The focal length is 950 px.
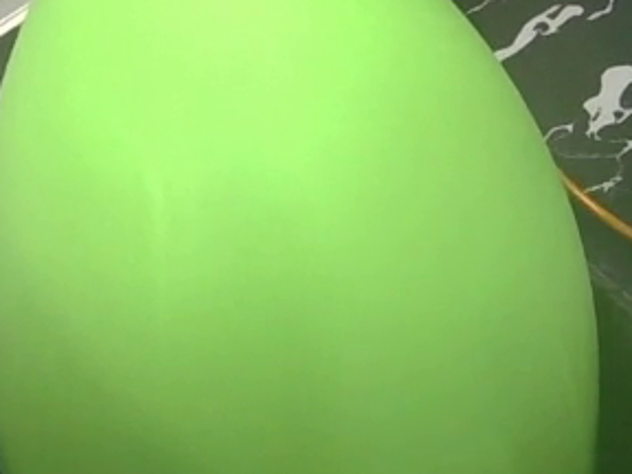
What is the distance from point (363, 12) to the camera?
8.3cm

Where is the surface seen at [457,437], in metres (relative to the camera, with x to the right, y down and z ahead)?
(0.013, 0.018, 0.088)

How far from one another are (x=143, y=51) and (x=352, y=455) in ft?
0.13

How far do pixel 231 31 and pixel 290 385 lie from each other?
0.100 ft

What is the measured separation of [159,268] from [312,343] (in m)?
0.01

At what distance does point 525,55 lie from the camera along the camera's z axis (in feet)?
1.48

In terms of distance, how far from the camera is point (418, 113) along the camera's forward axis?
0.278 feet

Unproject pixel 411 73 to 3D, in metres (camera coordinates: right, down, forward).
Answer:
(0.009, -0.015, 0.085)

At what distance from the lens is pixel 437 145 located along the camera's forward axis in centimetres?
8.5

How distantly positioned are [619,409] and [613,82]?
13.82 inches

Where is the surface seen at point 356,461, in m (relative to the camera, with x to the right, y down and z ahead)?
(0.004, 0.019, 0.085)

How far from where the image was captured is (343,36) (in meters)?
0.08

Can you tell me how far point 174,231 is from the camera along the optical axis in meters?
0.08

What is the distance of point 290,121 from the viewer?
80 mm

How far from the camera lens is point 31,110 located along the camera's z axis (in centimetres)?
8.7

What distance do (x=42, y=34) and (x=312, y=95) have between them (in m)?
0.03

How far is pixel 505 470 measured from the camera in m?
0.09

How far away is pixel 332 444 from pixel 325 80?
0.03 metres
